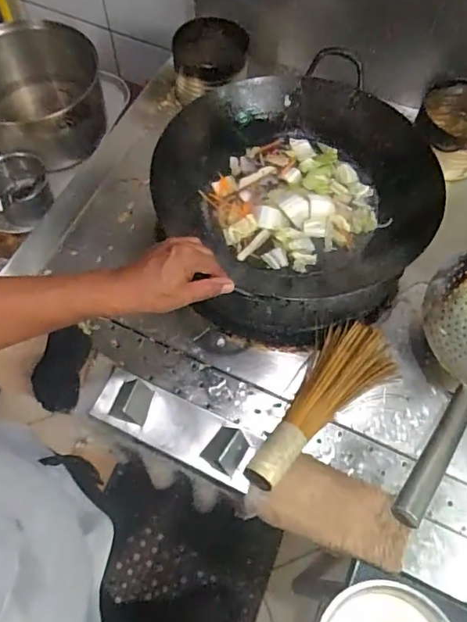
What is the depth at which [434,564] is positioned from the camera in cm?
64.9

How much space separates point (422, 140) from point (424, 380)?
43.2 cm

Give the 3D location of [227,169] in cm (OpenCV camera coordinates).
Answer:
(-1.0, -24.2, 82.6)

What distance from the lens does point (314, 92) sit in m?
0.863

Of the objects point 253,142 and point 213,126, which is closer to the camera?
point 213,126

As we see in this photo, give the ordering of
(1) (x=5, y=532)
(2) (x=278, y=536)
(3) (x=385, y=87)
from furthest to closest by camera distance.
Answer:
(2) (x=278, y=536), (3) (x=385, y=87), (1) (x=5, y=532)

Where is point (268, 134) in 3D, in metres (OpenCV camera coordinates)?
(0.063, -0.318, 0.863)

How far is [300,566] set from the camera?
4.148 feet

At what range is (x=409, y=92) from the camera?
1090 millimetres

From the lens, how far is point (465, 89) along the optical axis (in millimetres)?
896

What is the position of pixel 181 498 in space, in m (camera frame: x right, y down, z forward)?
(-0.138, 0.501, 1.331)

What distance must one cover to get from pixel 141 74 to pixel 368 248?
3.281ft

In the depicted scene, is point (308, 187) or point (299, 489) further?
point (308, 187)

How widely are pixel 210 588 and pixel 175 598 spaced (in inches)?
3.55

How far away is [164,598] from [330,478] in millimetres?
808

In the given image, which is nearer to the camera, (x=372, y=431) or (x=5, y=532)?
(x=5, y=532)

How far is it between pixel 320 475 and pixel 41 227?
666mm

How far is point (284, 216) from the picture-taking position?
0.785 metres

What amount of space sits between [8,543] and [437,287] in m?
0.667

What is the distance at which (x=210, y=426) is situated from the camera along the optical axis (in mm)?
693

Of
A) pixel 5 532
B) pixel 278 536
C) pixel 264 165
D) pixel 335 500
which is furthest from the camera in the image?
pixel 278 536

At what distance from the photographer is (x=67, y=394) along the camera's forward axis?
0.709 meters

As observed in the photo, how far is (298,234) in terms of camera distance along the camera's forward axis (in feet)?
2.523
